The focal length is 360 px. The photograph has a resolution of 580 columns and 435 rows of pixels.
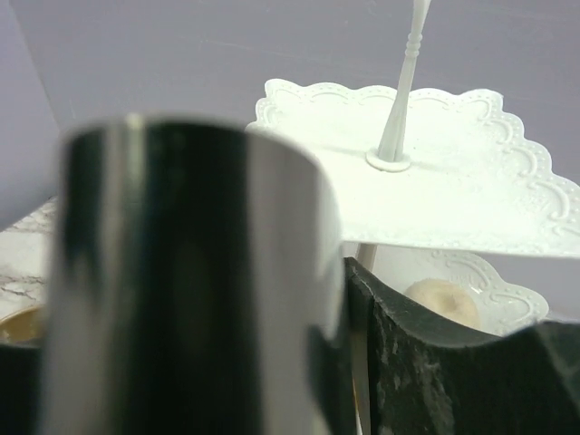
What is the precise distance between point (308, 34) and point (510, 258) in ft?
1.105

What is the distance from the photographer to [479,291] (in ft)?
0.864

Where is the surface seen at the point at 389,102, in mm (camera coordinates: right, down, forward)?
(60, -73, 221)

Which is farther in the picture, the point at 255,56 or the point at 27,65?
the point at 27,65

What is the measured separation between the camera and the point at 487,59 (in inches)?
12.41

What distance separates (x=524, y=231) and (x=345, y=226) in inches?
2.85

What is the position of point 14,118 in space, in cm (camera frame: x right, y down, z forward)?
(-39.7, -14.5, 50.0)

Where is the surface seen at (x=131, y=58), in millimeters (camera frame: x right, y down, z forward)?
(-205, -206, 447)

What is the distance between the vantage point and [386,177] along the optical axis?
16.9 cm

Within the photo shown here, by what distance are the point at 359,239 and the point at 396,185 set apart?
51 mm

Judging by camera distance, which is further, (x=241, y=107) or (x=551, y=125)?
(x=241, y=107)

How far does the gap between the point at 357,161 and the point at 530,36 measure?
9.42 inches

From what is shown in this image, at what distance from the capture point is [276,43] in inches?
14.70

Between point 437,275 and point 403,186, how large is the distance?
139 mm

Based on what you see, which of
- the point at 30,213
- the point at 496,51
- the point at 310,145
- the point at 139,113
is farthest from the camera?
the point at 30,213

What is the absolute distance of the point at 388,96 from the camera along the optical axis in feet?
0.734

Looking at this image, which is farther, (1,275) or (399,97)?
(1,275)

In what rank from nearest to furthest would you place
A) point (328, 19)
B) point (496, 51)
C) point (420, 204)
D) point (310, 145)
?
point (420, 204) < point (310, 145) < point (496, 51) < point (328, 19)

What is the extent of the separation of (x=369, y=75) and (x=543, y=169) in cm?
23.4

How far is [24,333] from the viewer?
291 millimetres

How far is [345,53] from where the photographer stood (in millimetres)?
354

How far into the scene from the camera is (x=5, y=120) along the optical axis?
49.1cm

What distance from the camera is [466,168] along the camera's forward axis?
0.177m
